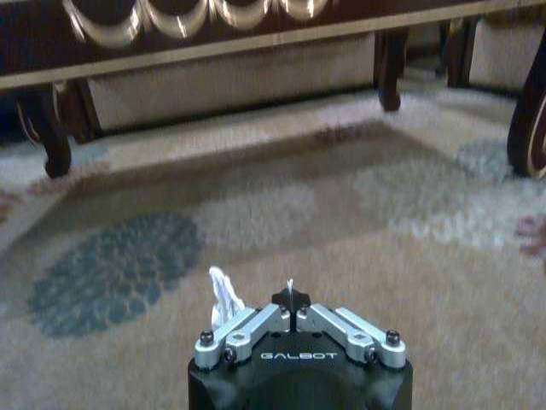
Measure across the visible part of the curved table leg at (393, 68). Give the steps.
Physical span ≈ 9.9 cm
Endpoints: (380, 67), (402, 70)
Span in pixels = √((402 - 380)² + (70 - 67)²) = 22 px
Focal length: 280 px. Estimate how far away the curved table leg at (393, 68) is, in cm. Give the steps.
Distance from the camera = focal length × physical span / span in pixels = 280 × 9.9 / 22 = 126.0 cm
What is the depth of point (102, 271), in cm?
61.3
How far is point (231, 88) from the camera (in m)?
1.591
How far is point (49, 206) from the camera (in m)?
0.930
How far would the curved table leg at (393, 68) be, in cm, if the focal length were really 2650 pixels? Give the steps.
Distance from the camera = focal length × physical span / span in pixels = 2650 × 9.9 / 22 = 1192.5 cm
